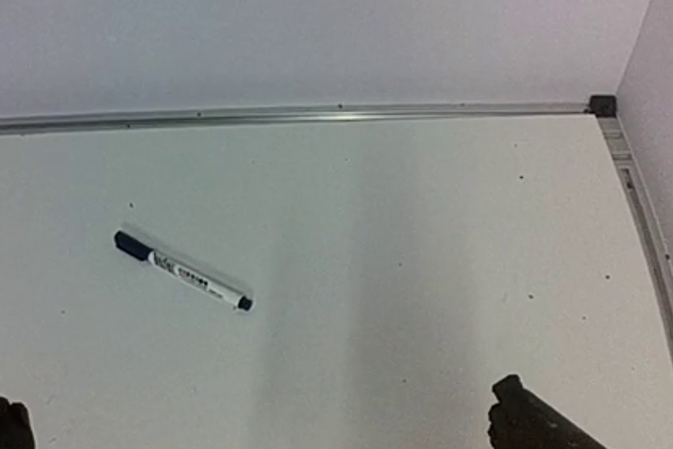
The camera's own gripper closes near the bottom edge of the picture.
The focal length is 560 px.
Does reaching the whiteboard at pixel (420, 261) mean moving the hand left or right?

Right.

Does reaching the marker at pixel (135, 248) mean moving the hand left or right?

Left.

How far must you still advance to be level with the whiteboard? A rough figure will do.

291mm.

What's the depth to the marker? A rough figure will do.

479mm.

